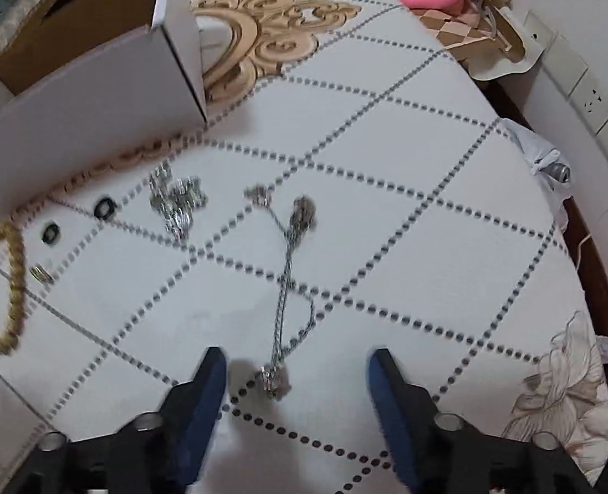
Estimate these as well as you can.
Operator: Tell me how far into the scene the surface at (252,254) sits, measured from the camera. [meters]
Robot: 0.147 meters.
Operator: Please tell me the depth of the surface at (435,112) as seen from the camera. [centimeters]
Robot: 16.9 centimeters.
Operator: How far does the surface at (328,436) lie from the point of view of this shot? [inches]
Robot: 4.6 inches.
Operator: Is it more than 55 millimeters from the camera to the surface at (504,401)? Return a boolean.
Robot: True
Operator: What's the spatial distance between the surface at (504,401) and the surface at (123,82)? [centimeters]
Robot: 22.1 centimeters.
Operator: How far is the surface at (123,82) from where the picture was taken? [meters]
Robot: 0.133 meters.
